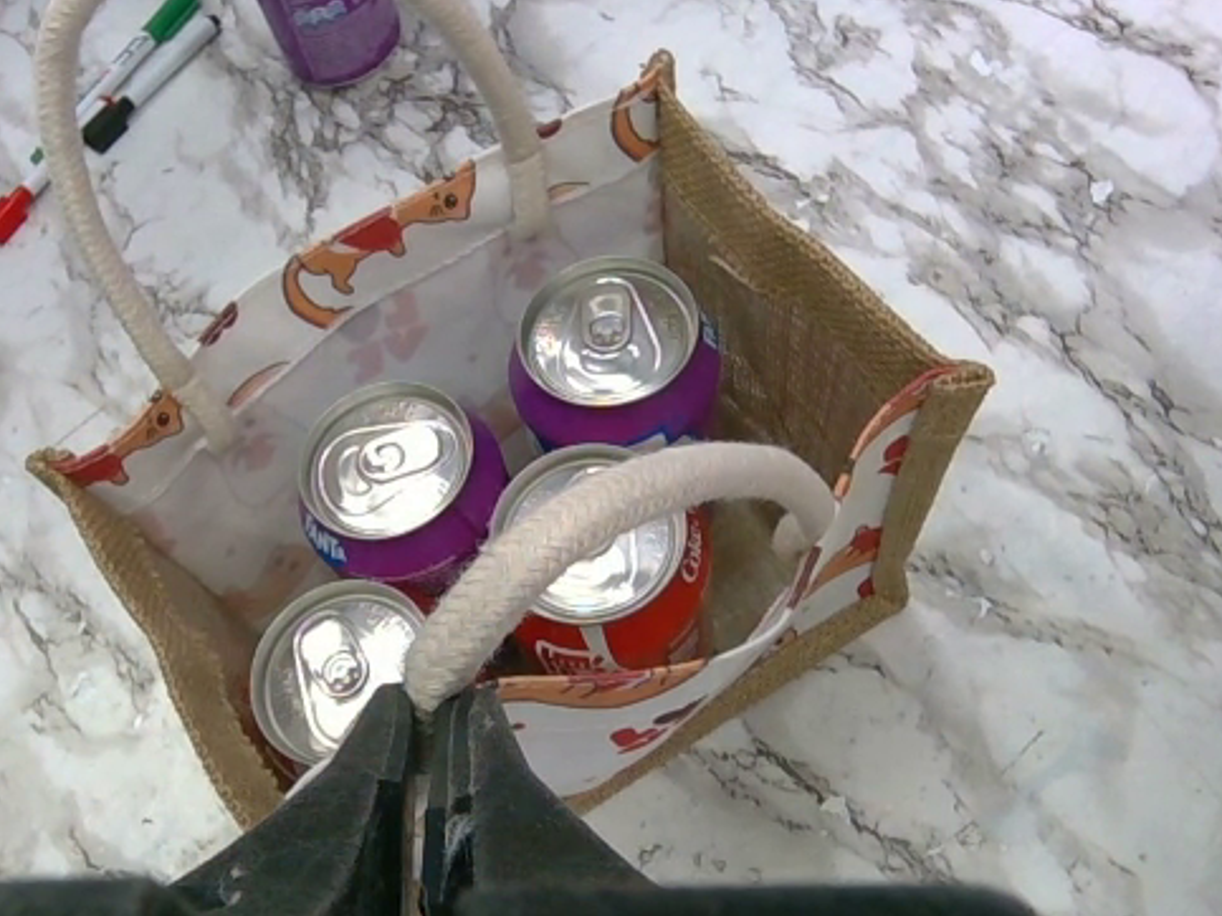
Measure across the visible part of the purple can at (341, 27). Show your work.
Real size ≈ 6.6 cm
Opposite edges: (271, 27), (398, 27)
Apparent size = 398 − 271 = 127 px
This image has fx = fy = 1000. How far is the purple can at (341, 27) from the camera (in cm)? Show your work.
Distance = focal length × real size / apparent size = 1000 × 6.6 / 127 = 52.0 cm
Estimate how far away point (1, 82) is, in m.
0.59
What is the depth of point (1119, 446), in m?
0.37
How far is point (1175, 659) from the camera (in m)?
0.34
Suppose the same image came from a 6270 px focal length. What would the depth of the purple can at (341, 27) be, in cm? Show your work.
Distance = focal length × real size / apparent size = 6270 × 6.6 / 127 = 325.8 cm
